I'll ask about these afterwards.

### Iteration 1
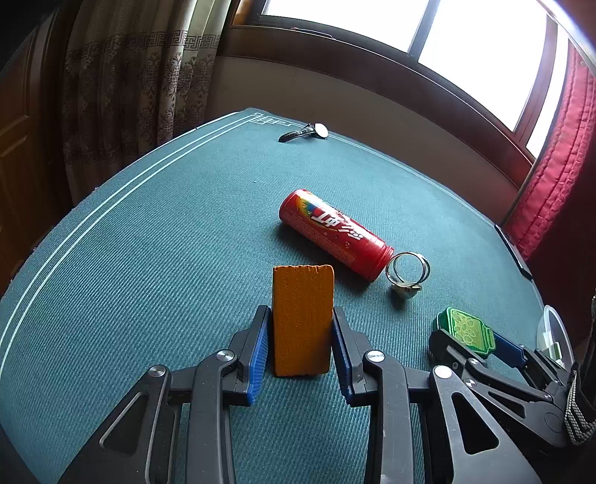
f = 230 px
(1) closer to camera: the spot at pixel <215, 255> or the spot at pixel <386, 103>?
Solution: the spot at pixel <215, 255>
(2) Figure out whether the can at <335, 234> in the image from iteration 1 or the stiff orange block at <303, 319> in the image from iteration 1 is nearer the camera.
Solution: the stiff orange block
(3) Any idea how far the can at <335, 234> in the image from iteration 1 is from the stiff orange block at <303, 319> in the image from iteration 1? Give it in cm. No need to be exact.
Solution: 8 centimetres

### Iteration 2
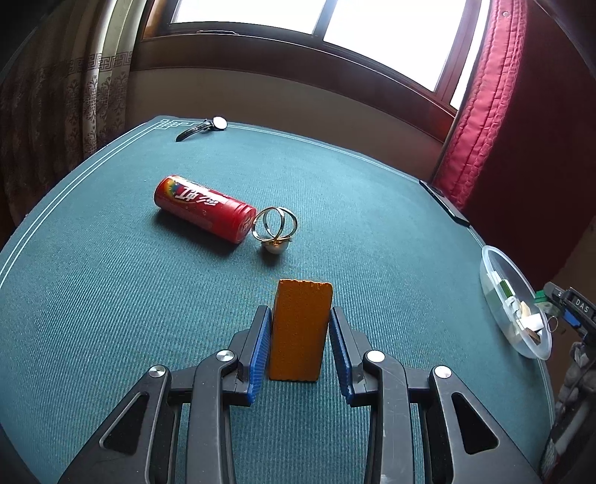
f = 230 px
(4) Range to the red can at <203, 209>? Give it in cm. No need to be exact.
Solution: 16 centimetres
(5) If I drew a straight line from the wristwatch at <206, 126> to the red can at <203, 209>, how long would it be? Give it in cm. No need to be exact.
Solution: 27 centimetres

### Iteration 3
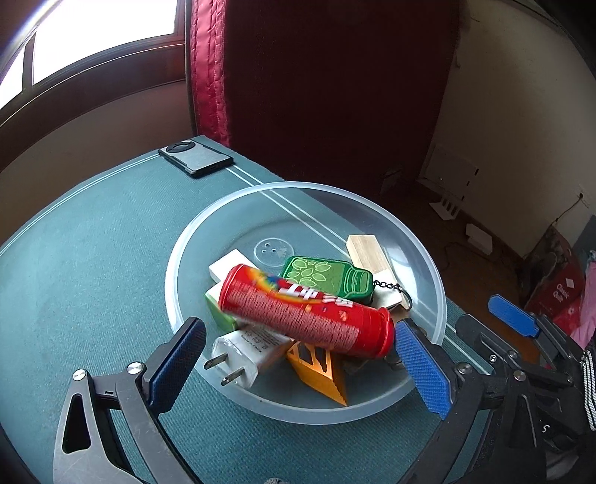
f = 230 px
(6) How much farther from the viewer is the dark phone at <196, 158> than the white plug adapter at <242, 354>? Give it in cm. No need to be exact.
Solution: 21 centimetres
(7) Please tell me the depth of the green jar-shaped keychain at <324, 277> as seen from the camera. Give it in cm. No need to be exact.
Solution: 15 centimetres
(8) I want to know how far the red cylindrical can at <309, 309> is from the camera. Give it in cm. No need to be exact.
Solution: 11 centimetres
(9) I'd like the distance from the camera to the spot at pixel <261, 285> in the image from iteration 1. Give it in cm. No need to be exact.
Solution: 14 centimetres
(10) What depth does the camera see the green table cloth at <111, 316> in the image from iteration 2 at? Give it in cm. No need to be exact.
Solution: 10 centimetres
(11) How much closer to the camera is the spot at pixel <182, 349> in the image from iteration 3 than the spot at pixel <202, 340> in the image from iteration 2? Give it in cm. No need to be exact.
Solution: 4 centimetres
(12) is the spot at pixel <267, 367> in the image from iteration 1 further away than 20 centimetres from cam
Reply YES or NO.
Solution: NO
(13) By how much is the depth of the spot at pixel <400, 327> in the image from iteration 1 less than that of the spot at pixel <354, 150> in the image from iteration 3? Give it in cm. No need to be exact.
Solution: 54 centimetres
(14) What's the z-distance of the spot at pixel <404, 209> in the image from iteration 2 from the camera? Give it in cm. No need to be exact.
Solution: 34 centimetres
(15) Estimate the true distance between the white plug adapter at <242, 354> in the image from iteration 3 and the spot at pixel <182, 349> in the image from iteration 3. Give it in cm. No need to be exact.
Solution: 4 centimetres
